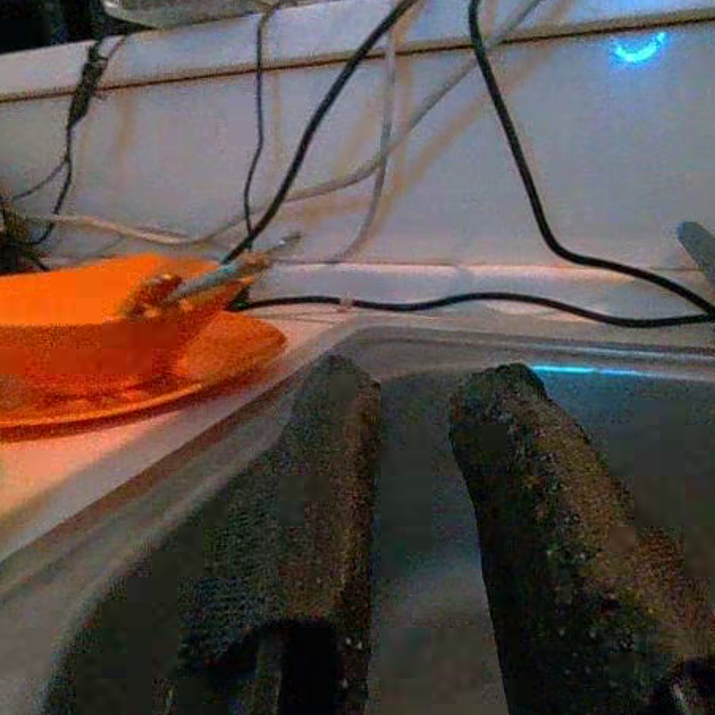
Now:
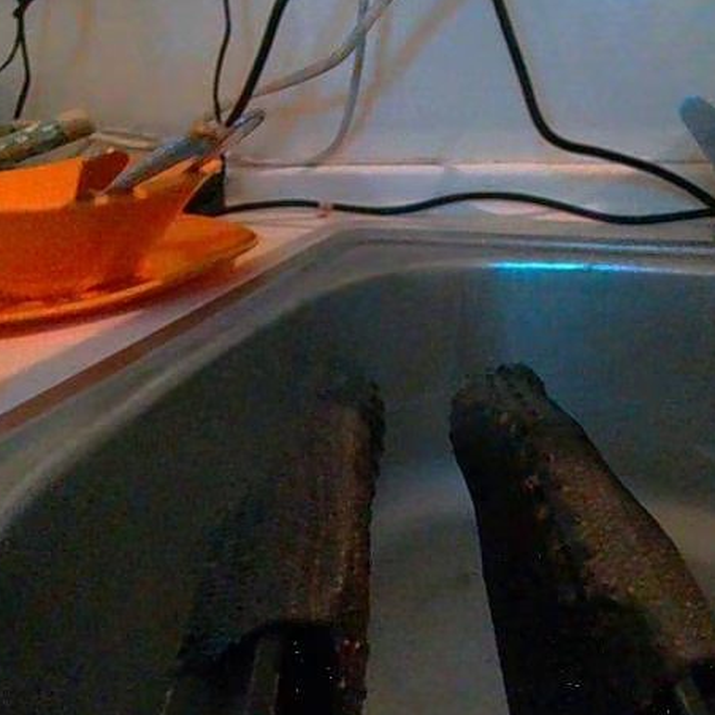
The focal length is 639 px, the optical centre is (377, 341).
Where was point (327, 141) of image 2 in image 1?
[349, 241]
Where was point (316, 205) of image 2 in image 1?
[338, 301]
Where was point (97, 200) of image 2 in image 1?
[148, 313]
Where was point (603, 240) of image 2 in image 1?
[608, 344]
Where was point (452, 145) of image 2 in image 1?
[466, 248]
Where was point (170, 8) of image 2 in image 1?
[206, 121]
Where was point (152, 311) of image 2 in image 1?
[191, 412]
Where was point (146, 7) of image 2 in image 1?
[184, 119]
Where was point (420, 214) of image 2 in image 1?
[435, 312]
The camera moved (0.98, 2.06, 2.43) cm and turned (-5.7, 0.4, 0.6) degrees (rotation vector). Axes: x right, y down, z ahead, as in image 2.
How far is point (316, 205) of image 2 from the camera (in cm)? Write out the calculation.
Match in image 1: (338, 301)
Lens distortion: small
With the camera's turn undone = (338, 301) rotated by (5.7, -0.4, -0.6) degrees = (332, 237)
Shift in y = 237 − 205 = 32 px
Pixels from centre = 237 − 341 = -104 px
Depth = (focal length × move down − pixels from centre × move ahead) ÷ shift = (639 × 2.06 − (-104) × 2.43) ÷ 32 = (1316.34 − (-252.72)) ÷ 32 = 1569.06 ÷ 32 = 49.0 cm
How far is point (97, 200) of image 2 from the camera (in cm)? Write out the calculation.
Match in image 1: (148, 313)
Lens distortion: small
With the camera's turn undone = (148, 313) rotated by (5.7, -0.4, -0.6) degrees = (140, 251)
Shift in y = 251 − 200 = 51 px
Pixels from centre = 251 − 341 = -90 px
Depth = (focal length × move down − pixels from centre × move ahead) ÷ shift = (639 × 2.06 − (-90) × 2.43) ÷ 51 = (1316.34 − (-218.7)) ÷ 51 = 1535.04 ÷ 51 = 30.1 cm
